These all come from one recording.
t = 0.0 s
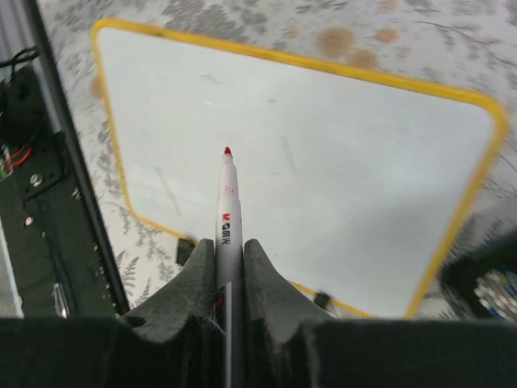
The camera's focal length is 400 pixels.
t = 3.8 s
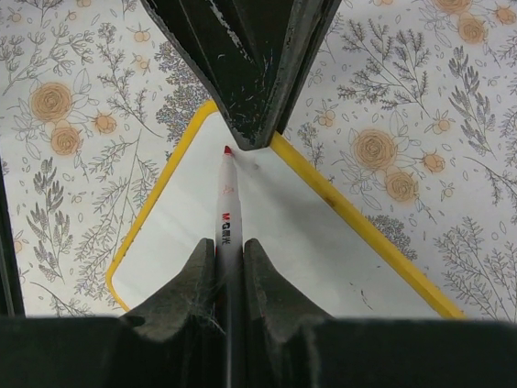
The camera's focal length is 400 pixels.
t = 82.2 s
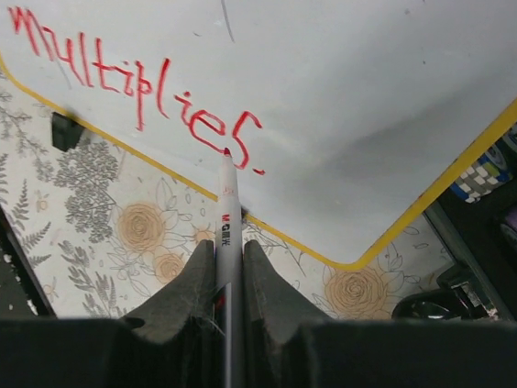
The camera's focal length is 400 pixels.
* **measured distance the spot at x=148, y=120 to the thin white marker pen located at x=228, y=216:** 13.4 cm
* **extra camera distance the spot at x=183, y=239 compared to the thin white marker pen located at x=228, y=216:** 16.7 cm
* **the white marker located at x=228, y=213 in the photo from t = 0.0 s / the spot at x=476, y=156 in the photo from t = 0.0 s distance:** 15.6 cm
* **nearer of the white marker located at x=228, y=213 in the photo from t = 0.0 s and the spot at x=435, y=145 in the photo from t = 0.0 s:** The white marker located at x=228, y=213 in the photo from t = 0.0 s
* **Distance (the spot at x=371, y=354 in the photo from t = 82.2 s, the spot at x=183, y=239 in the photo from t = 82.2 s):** 28.7 cm
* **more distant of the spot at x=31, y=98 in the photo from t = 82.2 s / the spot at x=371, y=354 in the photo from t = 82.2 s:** The spot at x=31, y=98 in the photo from t = 82.2 s
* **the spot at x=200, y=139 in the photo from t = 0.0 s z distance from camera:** 32.5 cm
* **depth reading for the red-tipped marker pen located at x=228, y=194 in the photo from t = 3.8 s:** 15.7 cm
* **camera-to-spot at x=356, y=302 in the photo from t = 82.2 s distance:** 29.3 cm
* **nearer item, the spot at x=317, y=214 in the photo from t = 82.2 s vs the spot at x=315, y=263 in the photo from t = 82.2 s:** The spot at x=317, y=214 in the photo from t = 82.2 s
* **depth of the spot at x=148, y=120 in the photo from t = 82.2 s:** 24.9 cm
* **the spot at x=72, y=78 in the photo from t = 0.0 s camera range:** 53.7 cm
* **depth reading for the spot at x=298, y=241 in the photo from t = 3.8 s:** 19.1 cm
